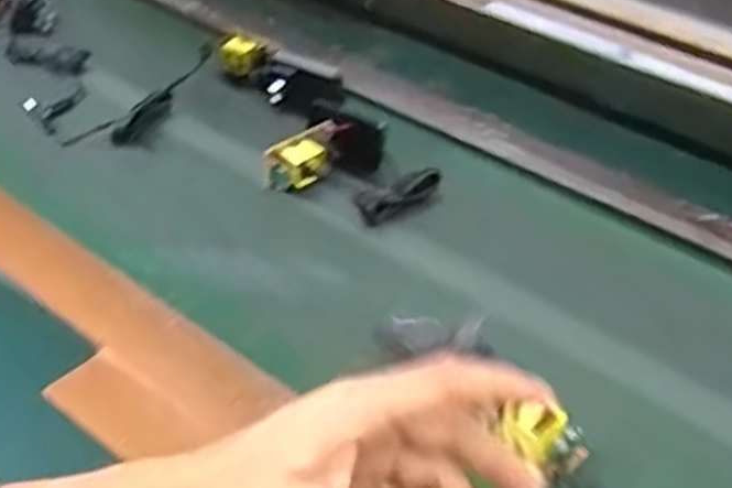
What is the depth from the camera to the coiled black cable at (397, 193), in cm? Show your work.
Opposite edges: (359, 212), (442, 175)
True size across the line of sight ≈ 6.8 cm
Apparent size = √((442 - 359)² + (212 - 175)²) = 91 px
Focal length ≈ 880 px
Distance = focal length · true size / apparent size = 880 · 6.8 / 91 = 65.8 cm
